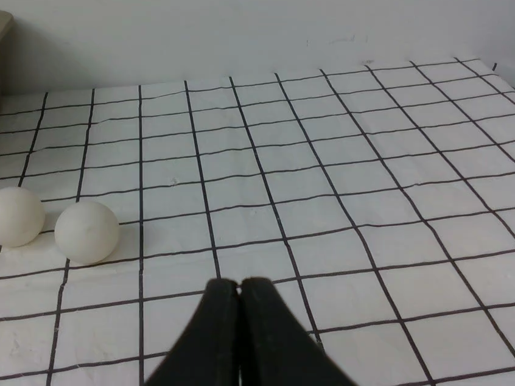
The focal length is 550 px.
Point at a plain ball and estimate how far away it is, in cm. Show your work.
Location: (13, 210)
Opposite edges: (13, 187), (13, 246)
Size in the image = 246 - 187 = 59 px
Actual size ≈ 4.0 cm
Depth = focal length * actual size / size in the image = 550 * 4.0 / 59 = 37.3 cm
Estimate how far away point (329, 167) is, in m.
0.437
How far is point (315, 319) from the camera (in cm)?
30.9
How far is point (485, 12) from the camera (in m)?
0.569
